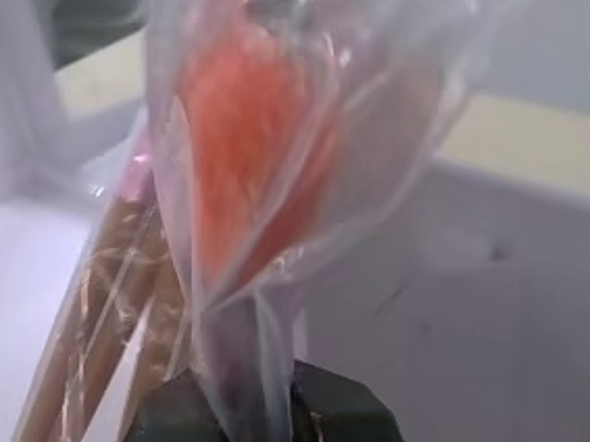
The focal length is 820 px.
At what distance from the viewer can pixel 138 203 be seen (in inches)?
4.33

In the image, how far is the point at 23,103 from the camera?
0.265 meters

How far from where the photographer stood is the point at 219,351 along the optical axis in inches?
3.25

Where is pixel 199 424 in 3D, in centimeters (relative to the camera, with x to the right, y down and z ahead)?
(-0.9, 1.9, 7.4)

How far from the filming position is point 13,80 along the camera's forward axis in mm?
260

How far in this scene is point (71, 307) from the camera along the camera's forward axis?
0.376 ft

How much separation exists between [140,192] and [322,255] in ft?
0.106

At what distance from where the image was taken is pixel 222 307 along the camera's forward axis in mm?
84

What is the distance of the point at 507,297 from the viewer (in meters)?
0.190

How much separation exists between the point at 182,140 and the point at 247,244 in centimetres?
1.9

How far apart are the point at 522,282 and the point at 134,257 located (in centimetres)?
11.0

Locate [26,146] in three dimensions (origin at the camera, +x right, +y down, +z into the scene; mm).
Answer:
(-90, -25, 270)

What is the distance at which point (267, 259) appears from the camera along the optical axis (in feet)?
0.281

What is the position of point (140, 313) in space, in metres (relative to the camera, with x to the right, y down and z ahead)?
(-0.020, 0.012, 0.107)

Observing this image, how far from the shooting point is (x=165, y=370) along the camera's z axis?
0.337 feet
